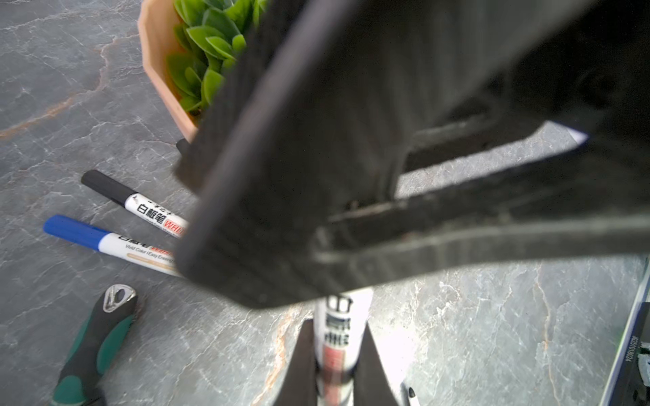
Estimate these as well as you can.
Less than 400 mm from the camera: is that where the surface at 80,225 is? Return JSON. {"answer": true}
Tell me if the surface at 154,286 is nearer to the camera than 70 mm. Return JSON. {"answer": false}
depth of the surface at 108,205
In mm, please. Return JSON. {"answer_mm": 178}
